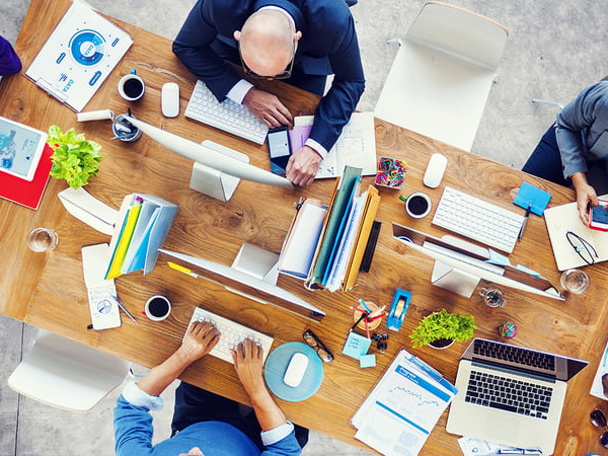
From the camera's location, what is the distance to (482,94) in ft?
6.77

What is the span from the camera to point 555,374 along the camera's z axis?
5.26 feet

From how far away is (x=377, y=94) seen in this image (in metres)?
2.64

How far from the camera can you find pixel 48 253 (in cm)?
168

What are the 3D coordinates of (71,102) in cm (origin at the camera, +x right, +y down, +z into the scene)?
(-88, -47, 169)

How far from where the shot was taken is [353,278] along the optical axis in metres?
1.40

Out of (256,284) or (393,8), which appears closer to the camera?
(256,284)

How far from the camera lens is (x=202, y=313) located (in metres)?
1.65

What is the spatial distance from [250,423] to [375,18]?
2.31 metres

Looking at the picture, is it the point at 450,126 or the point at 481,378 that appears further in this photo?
the point at 450,126

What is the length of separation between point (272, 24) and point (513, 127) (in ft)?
6.04

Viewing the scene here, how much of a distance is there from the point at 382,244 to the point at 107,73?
1237 mm

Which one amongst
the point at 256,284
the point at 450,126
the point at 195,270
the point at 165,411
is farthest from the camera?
the point at 165,411

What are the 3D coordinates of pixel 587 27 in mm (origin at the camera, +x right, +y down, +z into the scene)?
(1743, -1231, 2652)

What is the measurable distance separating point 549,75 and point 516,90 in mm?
236

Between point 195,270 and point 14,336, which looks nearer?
point 195,270

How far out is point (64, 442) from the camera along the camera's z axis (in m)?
2.51

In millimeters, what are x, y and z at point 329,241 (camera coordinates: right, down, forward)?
(78, 41, 1312)

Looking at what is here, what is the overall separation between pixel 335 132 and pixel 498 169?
2.13 feet

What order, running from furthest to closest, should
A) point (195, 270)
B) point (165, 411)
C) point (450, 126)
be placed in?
point (165, 411)
point (450, 126)
point (195, 270)

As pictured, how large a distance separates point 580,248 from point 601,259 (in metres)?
0.09

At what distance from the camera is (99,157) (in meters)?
1.60

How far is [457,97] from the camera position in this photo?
2.07 metres
